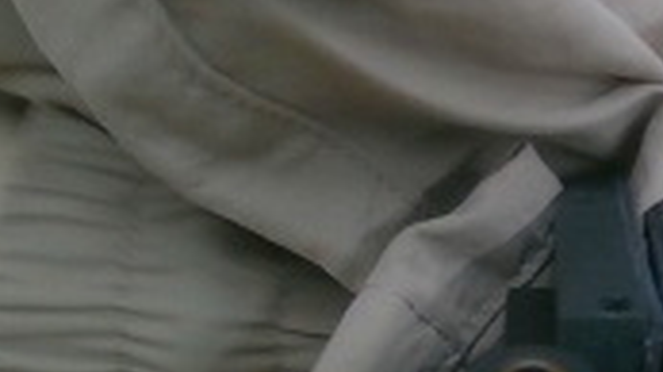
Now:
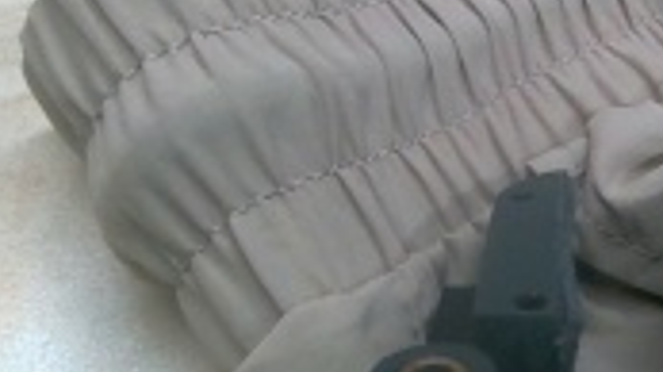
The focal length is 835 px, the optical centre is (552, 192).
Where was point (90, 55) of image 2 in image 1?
out of view
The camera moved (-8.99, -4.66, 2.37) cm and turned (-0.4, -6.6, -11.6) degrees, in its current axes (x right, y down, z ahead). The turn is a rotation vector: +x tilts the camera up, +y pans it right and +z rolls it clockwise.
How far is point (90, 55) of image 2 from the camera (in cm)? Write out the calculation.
Match in image 1: out of view, so can't triangulate
Depth ≈ 8.6 cm
